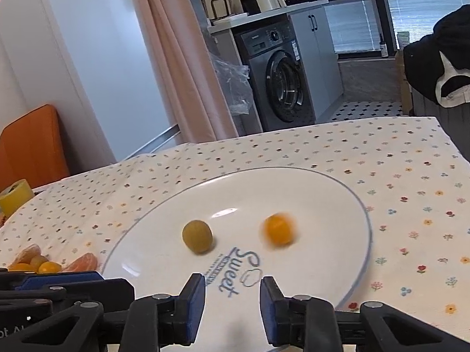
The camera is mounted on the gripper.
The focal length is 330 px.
**I need the actual distance from the small yellow fruit near 198,238 to the white plate near 326,259, not the on-screen one.
A. 0.186 m
B. 0.315 m
C. 0.109 m
D. 0.536 m**
C.

**need width of the small yellow fruit near 198,238
A. 0.077 m
B. 0.124 m
C. 0.047 m
D. 0.029 m**
D.

